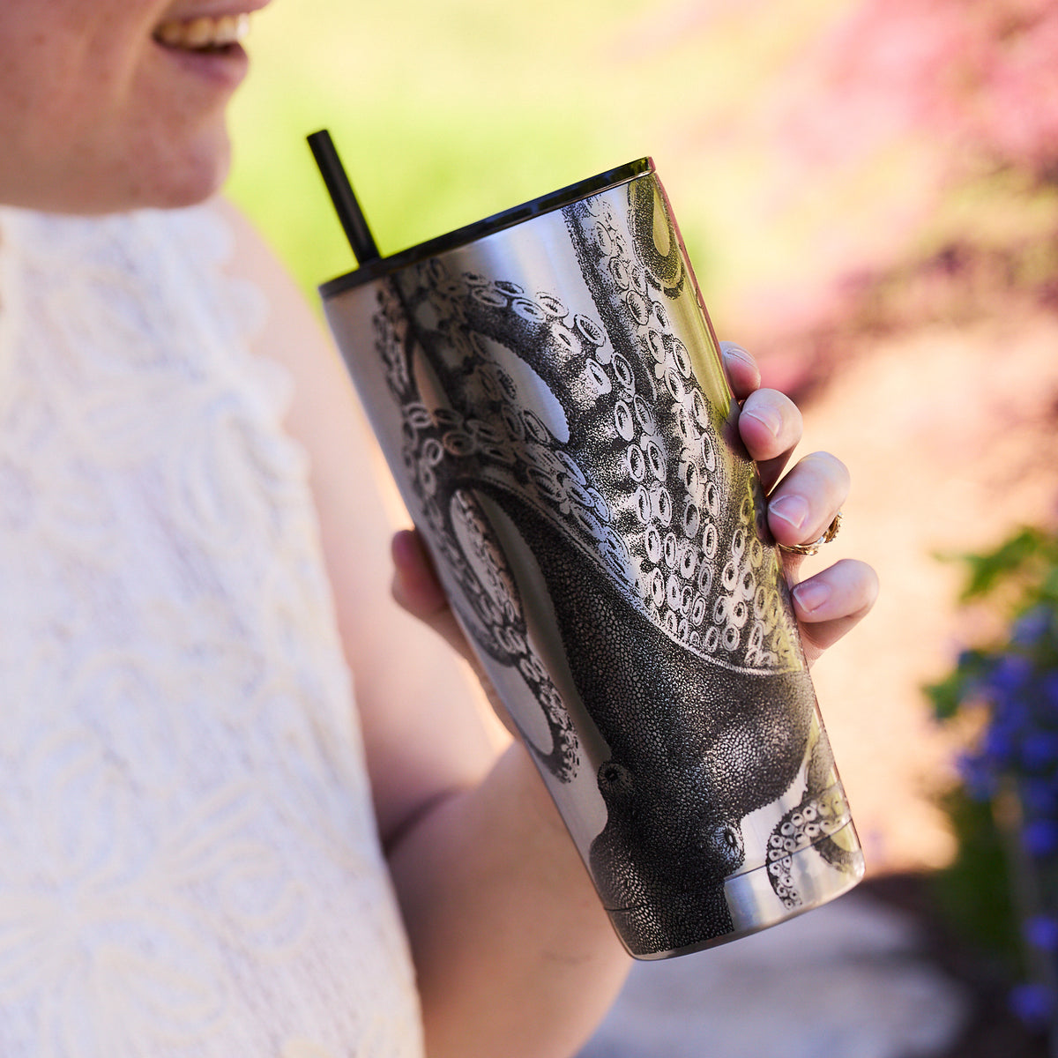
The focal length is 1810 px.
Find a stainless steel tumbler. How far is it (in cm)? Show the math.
Location: (607, 552)
Edge pixels: (486, 222), (752, 927)
Size in the image = sqrt((752 - 486)^2 + (927 - 222)^2) = 754 px
True size: about 19.8 cm
Distance = focal length * true size / size in the image = 1810 * 19.8 / 754 = 47.5 cm
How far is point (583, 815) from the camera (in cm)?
50.1
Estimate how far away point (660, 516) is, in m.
0.470
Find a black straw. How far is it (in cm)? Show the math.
Location: (343, 197)
Edge pixels: (316, 132), (369, 260)
Size in the image = sqrt((369 - 316)^2 + (260 - 132)^2) = 139 px
True size: about 3.9 cm
Distance = focal length * true size / size in the image = 1810 * 3.9 / 139 = 50.8 cm
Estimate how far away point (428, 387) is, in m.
0.463
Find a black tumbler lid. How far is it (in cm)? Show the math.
Location: (488, 227)
Edge pixels: (319, 291), (652, 160)
Size in the image = sqrt((652 - 319)^2 + (291 - 160)^2) = 358 px
True size: about 8.9 cm
Distance = focal length * true size / size in the image = 1810 * 8.9 / 358 = 45.0 cm
